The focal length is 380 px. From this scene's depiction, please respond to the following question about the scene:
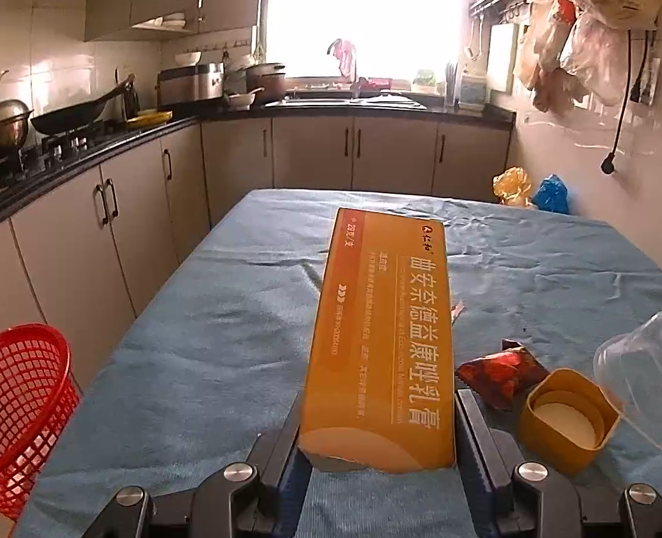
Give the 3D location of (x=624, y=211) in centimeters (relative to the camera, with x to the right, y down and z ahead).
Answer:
(68.5, -15.4, 68.6)

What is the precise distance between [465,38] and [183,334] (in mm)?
2056

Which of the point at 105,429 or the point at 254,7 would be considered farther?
the point at 254,7

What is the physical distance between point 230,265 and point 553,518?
0.41 meters

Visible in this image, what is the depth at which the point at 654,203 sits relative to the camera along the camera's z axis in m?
0.57

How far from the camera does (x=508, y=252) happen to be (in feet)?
1.52

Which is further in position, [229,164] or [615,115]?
[229,164]

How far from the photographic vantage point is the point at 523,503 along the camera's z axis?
0.06 meters

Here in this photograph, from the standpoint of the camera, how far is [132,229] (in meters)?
1.20

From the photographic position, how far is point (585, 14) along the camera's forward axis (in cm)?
59.8

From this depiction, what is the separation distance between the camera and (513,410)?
23.2 cm

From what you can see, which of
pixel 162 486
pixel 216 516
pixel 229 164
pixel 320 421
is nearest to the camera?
pixel 216 516

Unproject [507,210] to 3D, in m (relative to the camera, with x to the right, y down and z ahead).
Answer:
(0.311, -0.111, 0.616)

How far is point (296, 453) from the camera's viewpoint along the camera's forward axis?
86 millimetres

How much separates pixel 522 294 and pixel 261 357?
0.28m

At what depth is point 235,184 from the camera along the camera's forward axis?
1761 mm

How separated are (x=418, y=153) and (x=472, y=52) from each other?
2.461ft

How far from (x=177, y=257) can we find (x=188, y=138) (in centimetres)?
52.9

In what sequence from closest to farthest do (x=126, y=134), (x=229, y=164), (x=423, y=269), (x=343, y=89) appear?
(x=423, y=269), (x=126, y=134), (x=229, y=164), (x=343, y=89)

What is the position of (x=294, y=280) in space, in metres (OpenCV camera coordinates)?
(-0.039, 0.012, 0.397)

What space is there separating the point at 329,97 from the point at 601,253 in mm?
1796

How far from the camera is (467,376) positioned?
9.72 inches

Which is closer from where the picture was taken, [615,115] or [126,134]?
[615,115]
